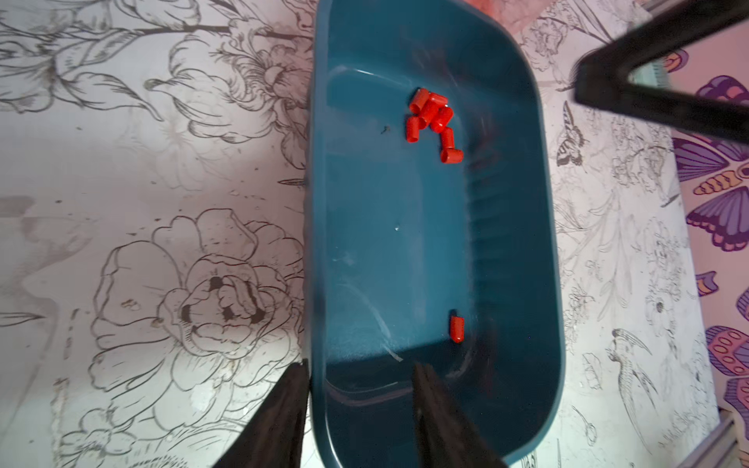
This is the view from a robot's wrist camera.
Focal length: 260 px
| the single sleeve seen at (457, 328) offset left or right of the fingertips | 3 in right |
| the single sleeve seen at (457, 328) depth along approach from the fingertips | 3 in |
